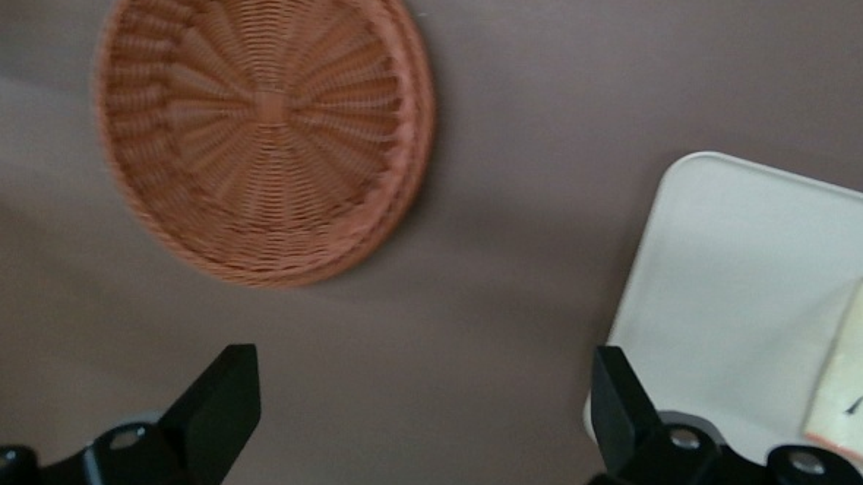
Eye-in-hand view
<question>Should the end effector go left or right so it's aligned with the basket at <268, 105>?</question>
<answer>Left!</answer>
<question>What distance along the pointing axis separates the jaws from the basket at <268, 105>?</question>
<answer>That'd be 34.0 cm.</answer>
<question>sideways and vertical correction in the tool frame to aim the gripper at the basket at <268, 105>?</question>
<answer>You'd move 16.2 cm left and 5.4 cm up.</answer>
